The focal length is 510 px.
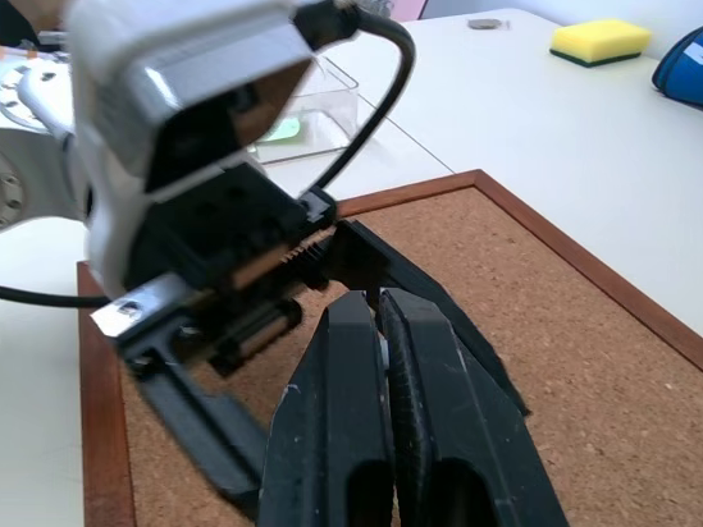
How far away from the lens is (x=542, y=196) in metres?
0.384

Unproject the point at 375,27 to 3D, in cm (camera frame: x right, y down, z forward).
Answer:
(0.7, -6.9, 14.5)

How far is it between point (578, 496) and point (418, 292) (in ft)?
0.365

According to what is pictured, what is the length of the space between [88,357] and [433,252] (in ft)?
0.658

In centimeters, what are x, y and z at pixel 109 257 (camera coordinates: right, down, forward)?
(-7.2, -0.2, 14.4)

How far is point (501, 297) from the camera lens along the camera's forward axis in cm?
28.0

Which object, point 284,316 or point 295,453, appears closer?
point 295,453

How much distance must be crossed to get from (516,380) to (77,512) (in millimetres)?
200

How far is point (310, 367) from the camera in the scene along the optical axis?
74 millimetres

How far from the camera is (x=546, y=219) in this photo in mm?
336

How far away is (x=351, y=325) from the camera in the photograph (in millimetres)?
80

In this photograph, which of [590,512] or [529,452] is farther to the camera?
[590,512]

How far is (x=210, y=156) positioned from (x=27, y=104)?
0.090 meters

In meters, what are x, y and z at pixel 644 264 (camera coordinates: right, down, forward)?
(0.184, 0.000, 0.323)

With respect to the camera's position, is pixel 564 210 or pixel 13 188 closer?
pixel 13 188

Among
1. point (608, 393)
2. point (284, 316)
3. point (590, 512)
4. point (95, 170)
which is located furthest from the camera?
point (608, 393)

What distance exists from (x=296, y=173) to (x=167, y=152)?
0.303 metres

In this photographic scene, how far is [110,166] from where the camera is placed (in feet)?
0.385

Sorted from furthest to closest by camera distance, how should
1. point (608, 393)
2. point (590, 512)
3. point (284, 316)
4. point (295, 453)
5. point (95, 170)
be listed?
1. point (608, 393)
2. point (590, 512)
3. point (284, 316)
4. point (95, 170)
5. point (295, 453)

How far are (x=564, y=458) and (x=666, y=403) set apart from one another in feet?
0.202

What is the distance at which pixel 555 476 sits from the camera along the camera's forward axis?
0.659 ft

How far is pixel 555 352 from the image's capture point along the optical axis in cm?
25.1

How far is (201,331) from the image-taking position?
14.7 centimetres
